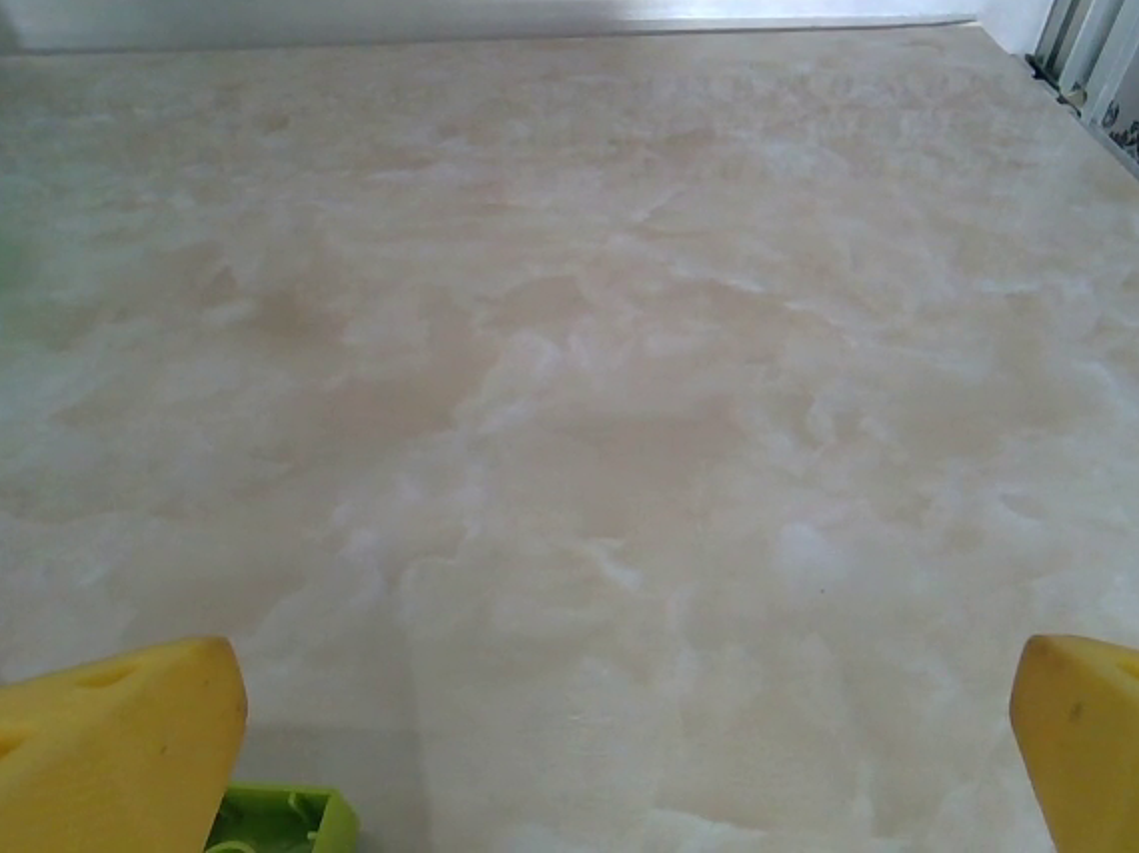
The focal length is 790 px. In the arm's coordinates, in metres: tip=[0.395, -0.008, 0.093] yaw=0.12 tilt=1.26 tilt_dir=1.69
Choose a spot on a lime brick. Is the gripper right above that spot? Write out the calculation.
Lime brick: at (278, 824)
Where the gripper would land: below the image
Gap right in the image ≈ -0.065 m
Gap up in the image ≈ 0.004 m
Image right, in the arm's axes = (cos(yaw), sin(yaw)) = (cos(0.12), sin(0.12)) = (0.993, 0.120)
Image up, in the arm's axes = (-sin(yaw), cos(yaw)) = (-0.120, 0.993)
Move = gap right × image right + gap up × image up = -0.065 × (0.993, 0.120) + 0.004 × (-0.120, 0.993) = (-0.065, -0.004) m
New position = tip + move = (0.395, -0.008) + (-0.065, -0.004) = (0.330, -0.012) m
Distance to move = √((-0.065)² + (-0.004)²) = 0.065 m
Lined up (within 0.02 m)? 0.065 ≥ 0.02, so no
